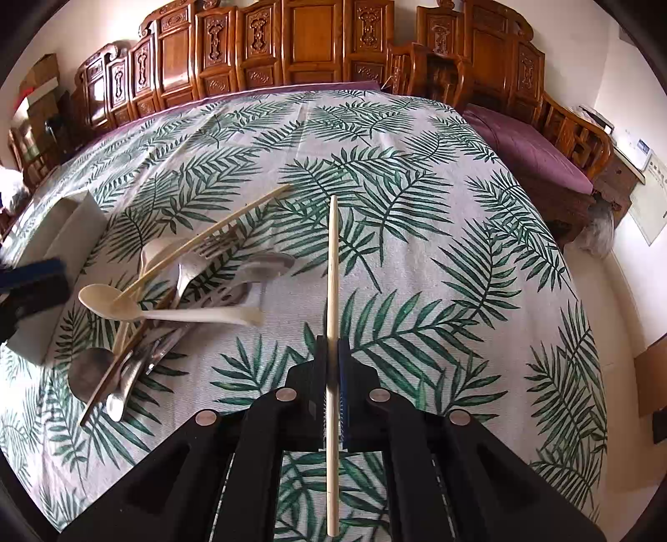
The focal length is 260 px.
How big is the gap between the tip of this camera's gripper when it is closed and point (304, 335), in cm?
3.1

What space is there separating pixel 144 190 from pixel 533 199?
980 mm

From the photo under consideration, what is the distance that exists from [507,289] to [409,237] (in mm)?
93

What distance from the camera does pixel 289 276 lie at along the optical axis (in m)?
0.178

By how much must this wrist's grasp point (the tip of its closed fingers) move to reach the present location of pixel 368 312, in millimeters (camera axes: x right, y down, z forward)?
(22, -17, 33)

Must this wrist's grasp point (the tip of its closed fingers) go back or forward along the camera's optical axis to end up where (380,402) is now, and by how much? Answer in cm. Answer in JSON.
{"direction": "back", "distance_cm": 5.2}

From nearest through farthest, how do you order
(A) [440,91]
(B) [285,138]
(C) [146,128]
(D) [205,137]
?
1. (B) [285,138]
2. (D) [205,137]
3. (C) [146,128]
4. (A) [440,91]

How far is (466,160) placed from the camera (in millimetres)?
283

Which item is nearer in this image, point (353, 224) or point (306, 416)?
point (306, 416)

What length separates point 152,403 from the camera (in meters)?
0.123

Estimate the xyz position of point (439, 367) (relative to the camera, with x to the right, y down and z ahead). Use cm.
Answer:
(6.5, 5.2, 14.0)

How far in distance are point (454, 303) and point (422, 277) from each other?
0.030 m

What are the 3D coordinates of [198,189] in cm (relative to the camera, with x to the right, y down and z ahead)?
(-14.7, -10.1, 24.3)

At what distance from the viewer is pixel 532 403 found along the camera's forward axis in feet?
0.394

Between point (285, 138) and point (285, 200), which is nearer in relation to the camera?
point (285, 200)

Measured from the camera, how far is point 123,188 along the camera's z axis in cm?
26.4

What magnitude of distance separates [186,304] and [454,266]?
20.3cm

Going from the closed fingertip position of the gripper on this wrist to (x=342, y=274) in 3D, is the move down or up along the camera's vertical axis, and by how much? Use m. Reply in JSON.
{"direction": "up", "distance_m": 0.041}

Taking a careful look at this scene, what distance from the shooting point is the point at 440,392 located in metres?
0.132

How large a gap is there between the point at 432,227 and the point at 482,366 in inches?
4.83

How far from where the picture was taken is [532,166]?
0.537 meters

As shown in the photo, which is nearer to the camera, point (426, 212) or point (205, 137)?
point (426, 212)

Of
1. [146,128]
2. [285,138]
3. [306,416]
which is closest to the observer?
[306,416]

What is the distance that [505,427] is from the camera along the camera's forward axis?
0.114 metres

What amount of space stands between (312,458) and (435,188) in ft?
0.839

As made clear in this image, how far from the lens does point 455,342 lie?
149mm

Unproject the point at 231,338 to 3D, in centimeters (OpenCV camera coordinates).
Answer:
(-6.3, 3.6, 15.1)
